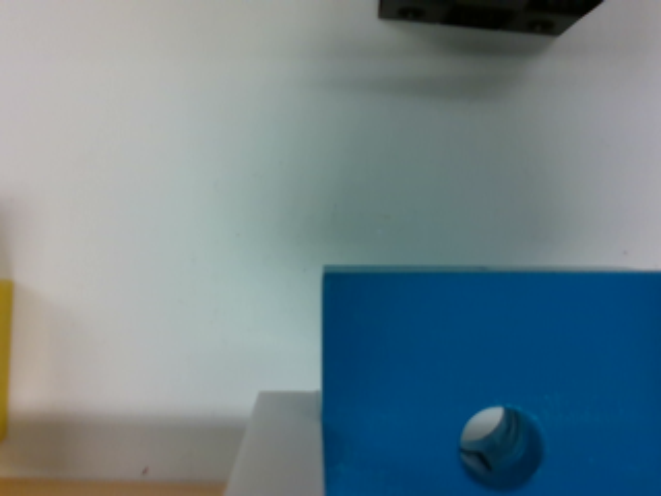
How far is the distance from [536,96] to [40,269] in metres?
0.164

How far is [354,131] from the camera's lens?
0.199m

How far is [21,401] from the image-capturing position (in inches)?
7.89

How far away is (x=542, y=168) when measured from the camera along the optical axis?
0.662 feet

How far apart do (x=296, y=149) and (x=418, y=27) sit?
2.11 inches

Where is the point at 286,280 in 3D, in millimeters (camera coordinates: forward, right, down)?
(201, -15, 11)

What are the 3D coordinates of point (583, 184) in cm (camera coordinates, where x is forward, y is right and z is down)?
(20.2, 8.0, -2.0)

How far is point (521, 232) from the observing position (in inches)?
7.97

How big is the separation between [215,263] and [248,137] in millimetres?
41

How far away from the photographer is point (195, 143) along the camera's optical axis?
0.650 feet

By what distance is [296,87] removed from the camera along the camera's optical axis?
19.8 cm

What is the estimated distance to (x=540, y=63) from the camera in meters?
0.200

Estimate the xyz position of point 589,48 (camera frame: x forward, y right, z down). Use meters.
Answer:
(0.200, 0.081, -0.062)

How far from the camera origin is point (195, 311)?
0.658 ft

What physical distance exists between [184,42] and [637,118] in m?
0.144

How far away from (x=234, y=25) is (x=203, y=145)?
1.50 inches

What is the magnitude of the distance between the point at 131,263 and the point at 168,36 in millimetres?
71

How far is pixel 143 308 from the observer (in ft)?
0.656
